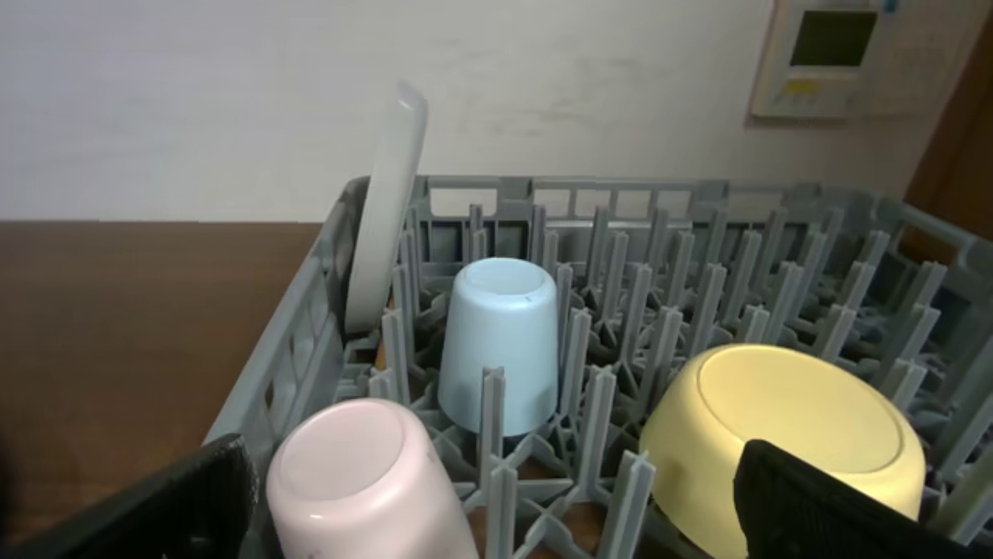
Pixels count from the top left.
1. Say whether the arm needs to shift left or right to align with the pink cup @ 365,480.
Left
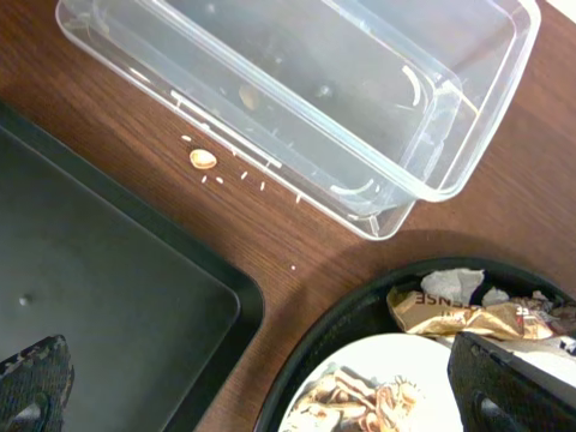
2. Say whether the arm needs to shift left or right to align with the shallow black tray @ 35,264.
Left
